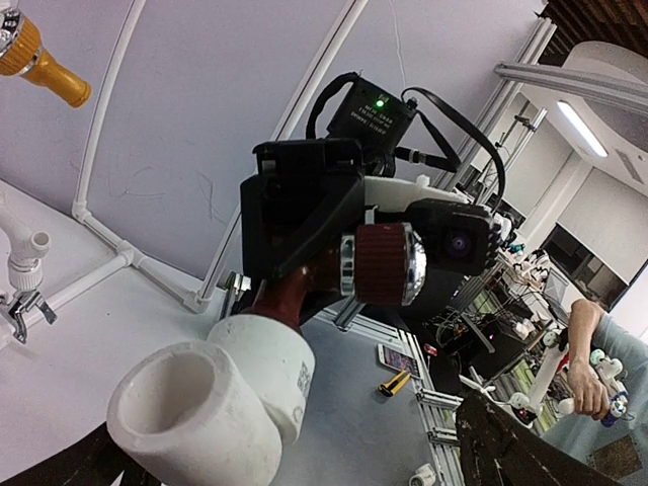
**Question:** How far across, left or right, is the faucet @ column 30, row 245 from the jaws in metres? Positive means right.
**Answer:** -0.239

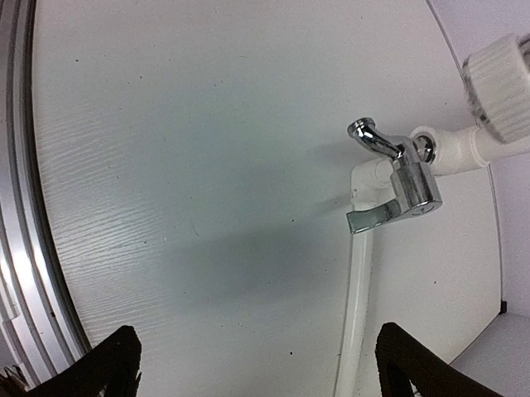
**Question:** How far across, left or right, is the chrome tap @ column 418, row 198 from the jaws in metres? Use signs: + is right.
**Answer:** 0.095

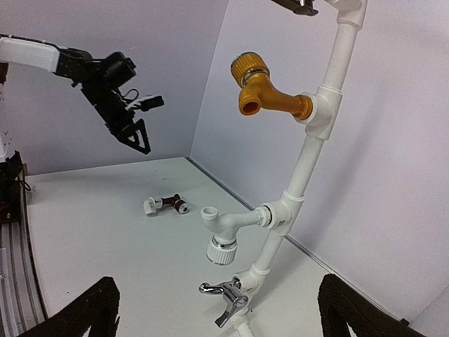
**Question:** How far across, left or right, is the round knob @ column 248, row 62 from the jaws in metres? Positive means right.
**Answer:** 0.028

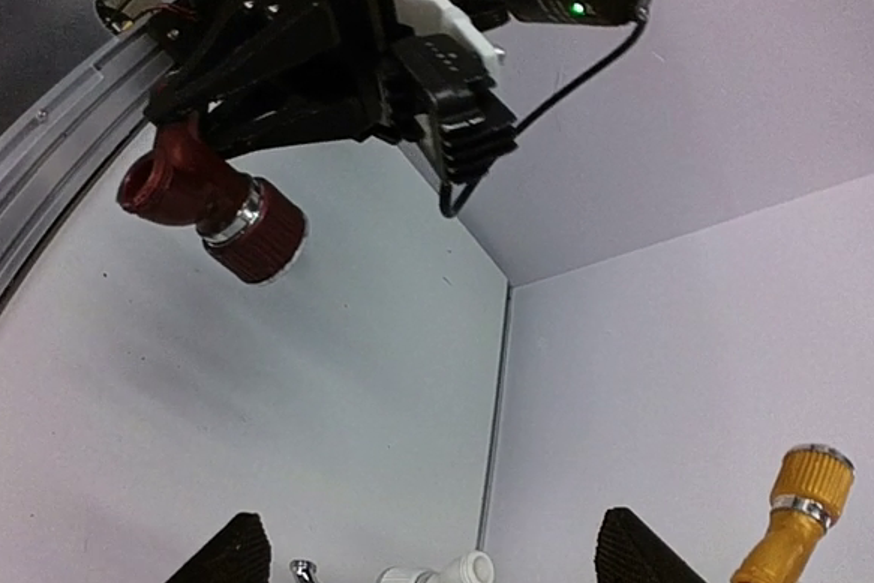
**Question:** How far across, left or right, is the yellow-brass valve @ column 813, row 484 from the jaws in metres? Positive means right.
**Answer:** 0.158

